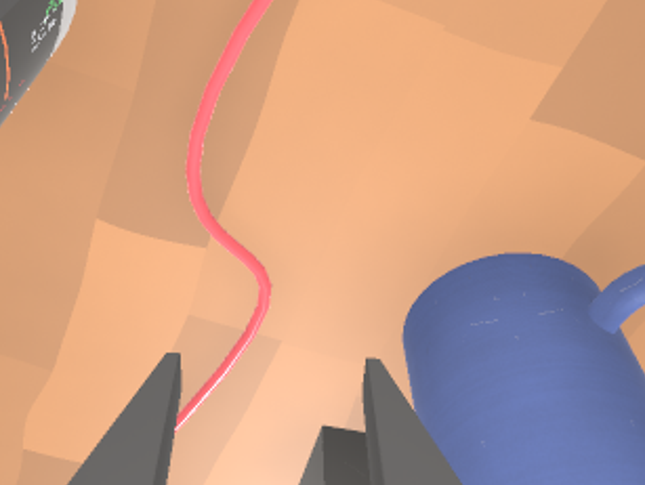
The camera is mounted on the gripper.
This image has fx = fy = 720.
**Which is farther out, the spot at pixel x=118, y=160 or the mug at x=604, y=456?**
spot at pixel x=118, y=160

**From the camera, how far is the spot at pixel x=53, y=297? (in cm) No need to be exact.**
24

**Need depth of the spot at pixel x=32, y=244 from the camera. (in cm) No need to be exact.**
22

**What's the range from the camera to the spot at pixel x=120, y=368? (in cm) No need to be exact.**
26

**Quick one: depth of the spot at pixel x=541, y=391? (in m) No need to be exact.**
0.19

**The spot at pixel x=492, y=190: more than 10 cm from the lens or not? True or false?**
True

